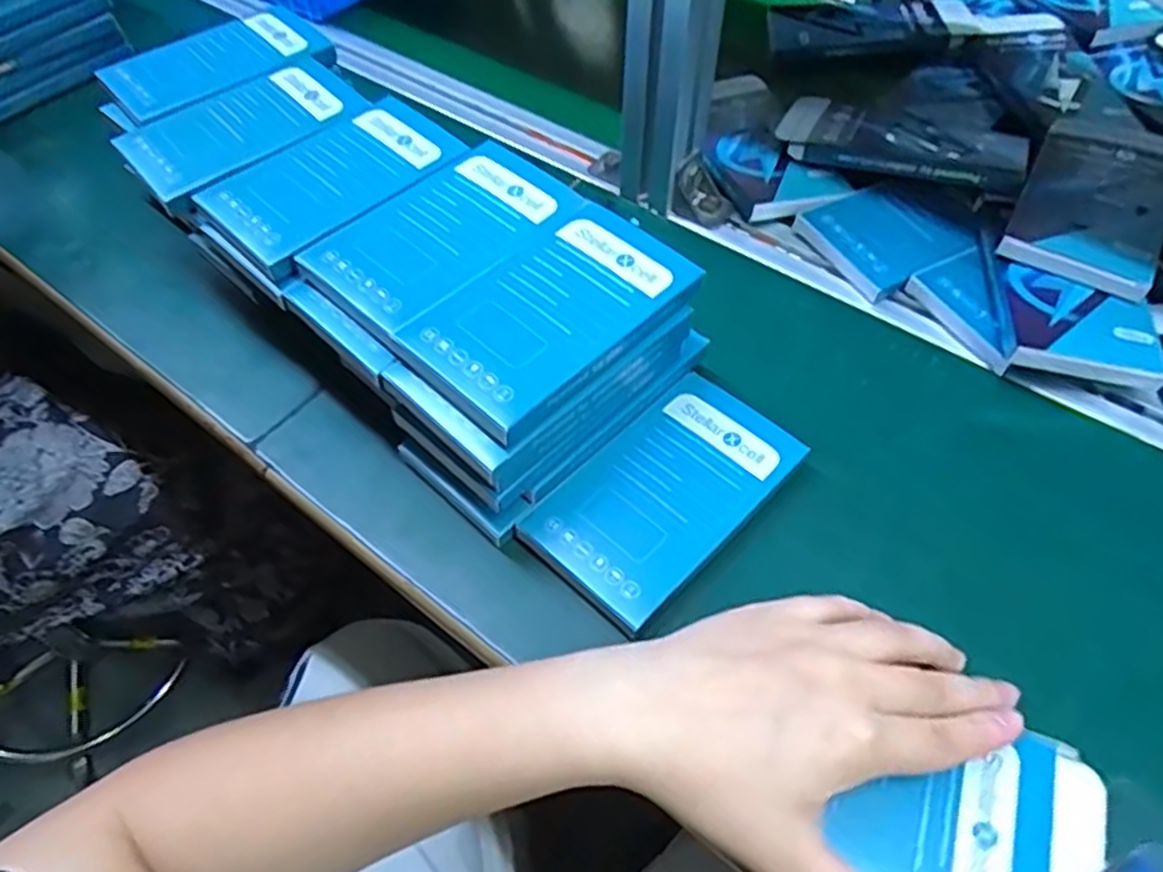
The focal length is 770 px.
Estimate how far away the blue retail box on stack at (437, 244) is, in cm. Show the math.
Edge pixels: (336, 305), (533, 165)
Actual size ≈ 12.5 cm
Size in the image = sqrt((533 - 336)^2 + (305 - 165)^2) = 242 px
Distance from the camera = focal length * actual size / size in the image = 770 * 12.5 / 242 = 39.8 cm
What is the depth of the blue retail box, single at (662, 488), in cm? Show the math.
Edge pixels: (747, 405), (573, 586)
Actual size ≈ 12.6 cm
Size in the image = sqrt((747 - 573)^2 + (586 - 405)^2) = 251 px
Distance from the camera = focal length * actual size / size in the image = 770 * 12.6 / 251 = 38.7 cm
